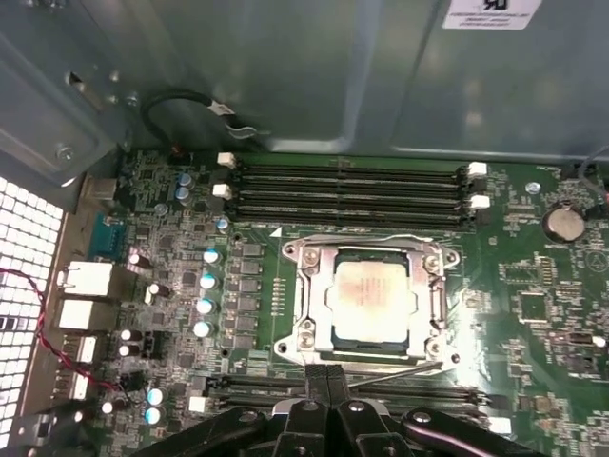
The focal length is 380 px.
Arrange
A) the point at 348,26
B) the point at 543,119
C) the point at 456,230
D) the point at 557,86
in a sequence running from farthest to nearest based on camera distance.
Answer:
the point at 456,230, the point at 543,119, the point at 557,86, the point at 348,26

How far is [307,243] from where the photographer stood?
0.220 metres

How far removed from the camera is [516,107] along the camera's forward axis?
0.605ft

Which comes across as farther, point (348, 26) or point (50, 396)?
point (50, 396)

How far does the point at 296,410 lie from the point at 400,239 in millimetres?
136

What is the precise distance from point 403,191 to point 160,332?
0.534ft

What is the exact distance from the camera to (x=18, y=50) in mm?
130

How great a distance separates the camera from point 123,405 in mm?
201

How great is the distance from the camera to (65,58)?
150 mm

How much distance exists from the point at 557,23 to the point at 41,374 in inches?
10.52

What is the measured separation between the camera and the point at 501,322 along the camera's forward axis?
20.9cm

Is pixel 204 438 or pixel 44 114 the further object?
pixel 44 114

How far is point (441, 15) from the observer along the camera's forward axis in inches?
5.37

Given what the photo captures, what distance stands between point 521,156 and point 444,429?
188 mm

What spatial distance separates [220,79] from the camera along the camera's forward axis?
0.182 m

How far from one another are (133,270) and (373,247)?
14.1cm

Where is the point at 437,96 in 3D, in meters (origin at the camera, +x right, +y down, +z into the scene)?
(0.065, -0.065, 0.181)

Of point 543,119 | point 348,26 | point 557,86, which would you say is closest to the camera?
point 348,26

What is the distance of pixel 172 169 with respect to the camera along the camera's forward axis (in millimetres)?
241

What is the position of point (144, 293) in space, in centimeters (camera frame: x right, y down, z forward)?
(-9.2, 3.6, 21.8)

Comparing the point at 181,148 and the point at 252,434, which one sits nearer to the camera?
the point at 252,434

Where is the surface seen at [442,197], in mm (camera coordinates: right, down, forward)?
(84, -21, 226)

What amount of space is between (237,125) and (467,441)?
187 millimetres
